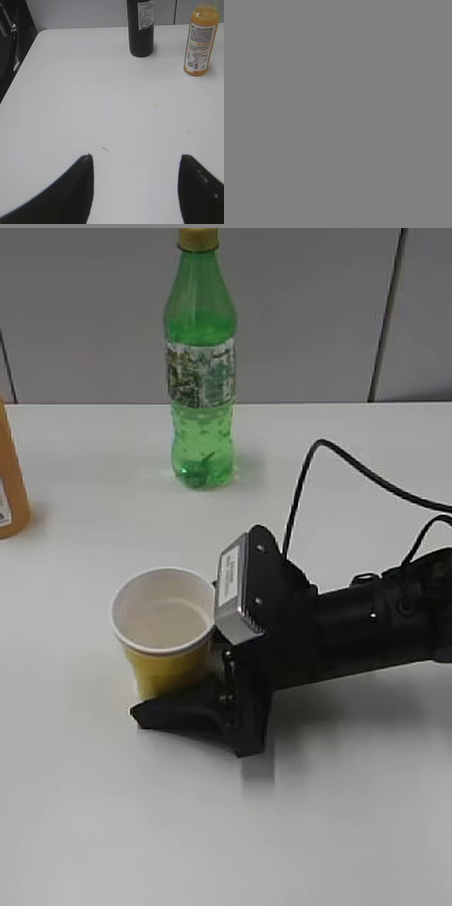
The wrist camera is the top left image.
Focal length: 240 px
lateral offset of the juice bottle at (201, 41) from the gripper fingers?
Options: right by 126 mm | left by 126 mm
right by 126 mm
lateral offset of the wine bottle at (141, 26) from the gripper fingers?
Right by 15 mm
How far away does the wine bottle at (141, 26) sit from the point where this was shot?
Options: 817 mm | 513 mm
513 mm
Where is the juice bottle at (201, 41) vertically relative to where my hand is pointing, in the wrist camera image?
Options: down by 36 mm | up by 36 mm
up by 36 mm
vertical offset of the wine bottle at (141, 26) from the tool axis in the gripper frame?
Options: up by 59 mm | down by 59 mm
up by 59 mm
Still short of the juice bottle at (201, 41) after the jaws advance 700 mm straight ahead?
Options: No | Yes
No
